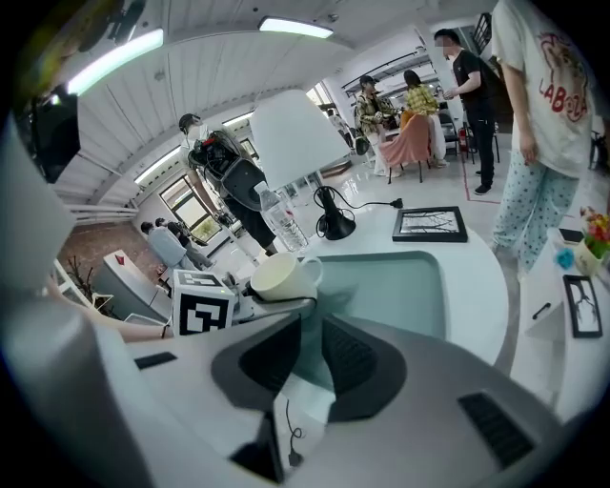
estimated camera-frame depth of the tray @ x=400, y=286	20.9 cm
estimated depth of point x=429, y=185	141.6 cm
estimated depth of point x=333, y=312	23.3 cm
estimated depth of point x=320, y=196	37.3 cm
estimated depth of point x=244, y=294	21.7 cm
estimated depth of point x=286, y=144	23.7 cm
